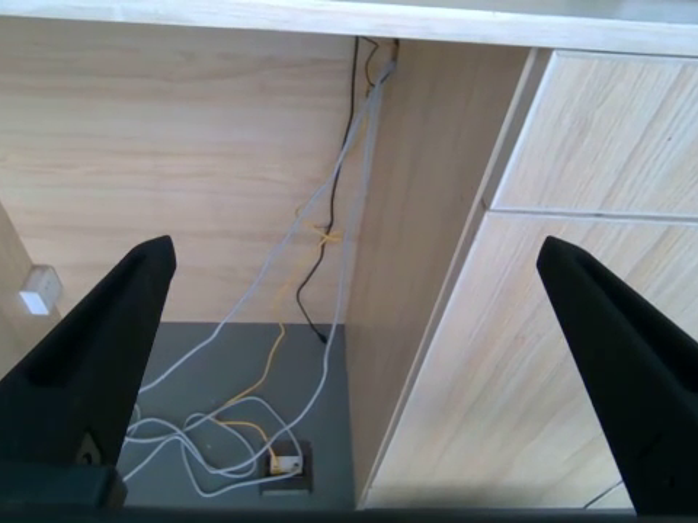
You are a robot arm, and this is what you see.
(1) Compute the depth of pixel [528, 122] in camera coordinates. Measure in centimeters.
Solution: 35.0 centimeters
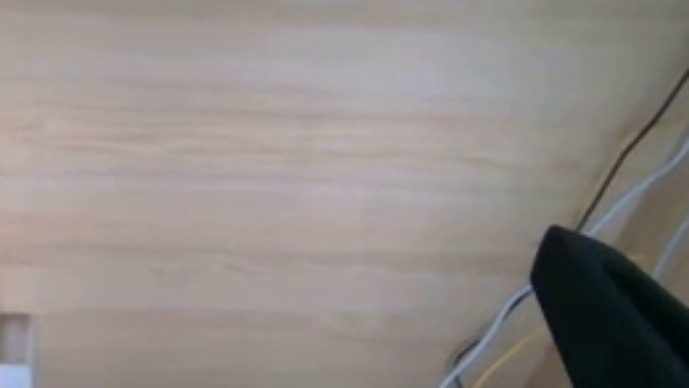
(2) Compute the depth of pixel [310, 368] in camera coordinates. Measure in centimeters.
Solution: 121.0 centimeters
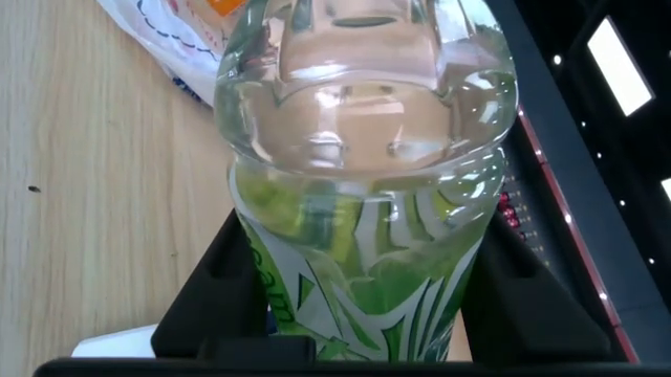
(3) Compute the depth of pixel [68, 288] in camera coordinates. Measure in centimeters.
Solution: 15.5 centimeters
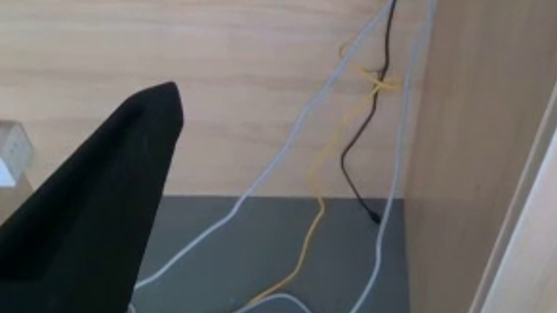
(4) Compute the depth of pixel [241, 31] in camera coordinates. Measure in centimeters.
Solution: 101.7 centimeters
